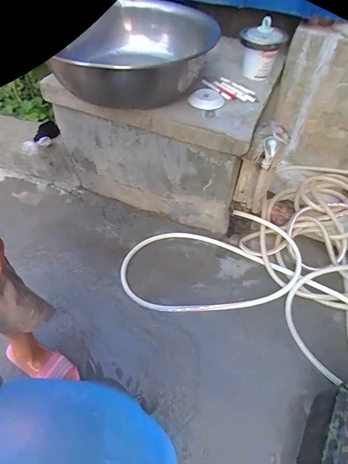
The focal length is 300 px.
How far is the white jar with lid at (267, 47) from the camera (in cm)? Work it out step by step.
Opposite edges: (265, 15), (265, 79)
Physical span: about 23.0 cm
Span in pixels = 79 - 15 = 64 px
Depth = focal length * physical span / span in pixels = 300 * 23.0 / 64 = 107.8 cm
